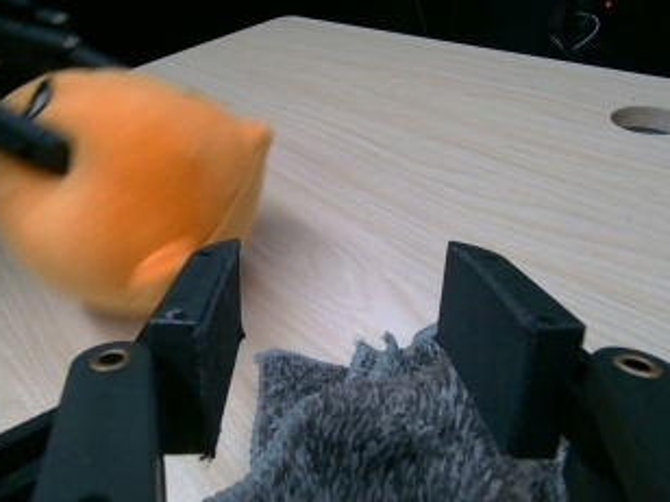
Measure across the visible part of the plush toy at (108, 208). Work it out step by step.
Real size ≈ 10.7 cm
Opposite edges: (72, 297), (161, 84)
Apparent size = √((161 - 72)² + (297 - 84)²) = 231 px
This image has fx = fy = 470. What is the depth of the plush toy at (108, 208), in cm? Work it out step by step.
Depth = focal length · real size / apparent size = 470 · 10.7 / 231 = 21.8 cm
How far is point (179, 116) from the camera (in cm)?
21.5
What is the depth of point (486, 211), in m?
0.293
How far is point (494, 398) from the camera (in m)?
0.079
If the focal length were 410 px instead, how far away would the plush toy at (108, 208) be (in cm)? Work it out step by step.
Depth = focal length · real size / apparent size = 410 · 10.7 / 231 = 19.0 cm
